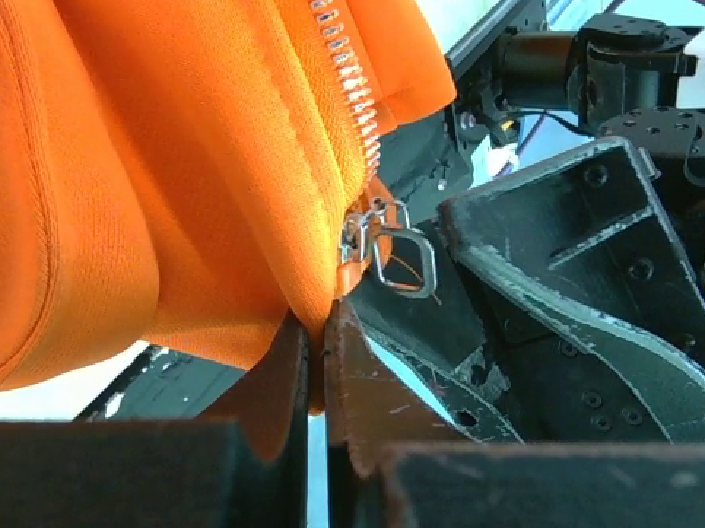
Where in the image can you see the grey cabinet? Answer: not in view
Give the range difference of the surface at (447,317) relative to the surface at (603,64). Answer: -257 mm
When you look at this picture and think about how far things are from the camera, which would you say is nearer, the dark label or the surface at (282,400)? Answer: no dark label visible
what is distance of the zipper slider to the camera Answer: 143 mm
